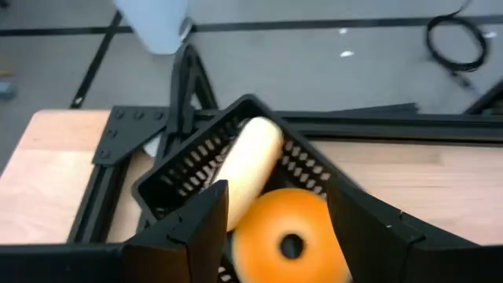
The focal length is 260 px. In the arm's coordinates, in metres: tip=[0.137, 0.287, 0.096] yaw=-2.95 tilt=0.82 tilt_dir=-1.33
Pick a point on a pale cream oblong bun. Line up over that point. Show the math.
Pale cream oblong bun: at (245, 170)
Going straight down, the gripper lands at: (274, 220)
Error right in the picture ≈ -0.019 m
Error up in the picture ≈ 0.028 m
Picture right, in the arm's axes = (cos(yaw), sin(yaw)) = (cos(-2.95), sin(-2.95)) = (-0.982, -0.190)
Picture up, in the arm's axes = (-sin(yaw), cos(yaw)) = (0.190, -0.982)
Move = error right × picture right + error up × picture up = -0.019 × (-0.982, -0.190) + 0.028 × (0.190, -0.982) = (0.024, -0.024) m
Target = tip + move = (0.137, 0.287) + (0.024, -0.024) = (0.161, 0.263) m
Distance to move = √(0.024² + (-0.024)²) = 0.034 m
Lined up before moving (within 0.02 m)? 0.034 ≥ 0.02, so no
